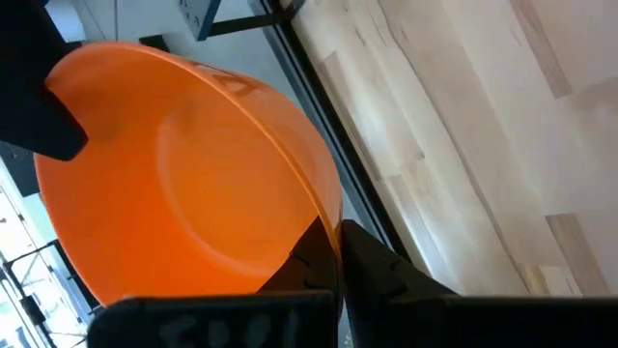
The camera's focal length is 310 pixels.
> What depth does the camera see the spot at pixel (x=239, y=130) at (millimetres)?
Roughly 124mm.
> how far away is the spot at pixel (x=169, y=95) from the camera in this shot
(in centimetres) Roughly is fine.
The depth is 12cm.
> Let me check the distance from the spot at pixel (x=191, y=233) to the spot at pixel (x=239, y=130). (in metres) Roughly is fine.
They're about 0.06m apart.
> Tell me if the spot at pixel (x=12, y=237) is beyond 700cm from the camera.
no
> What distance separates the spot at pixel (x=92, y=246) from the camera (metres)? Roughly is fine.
I'd estimate 0.13m.
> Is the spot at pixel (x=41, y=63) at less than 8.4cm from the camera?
no
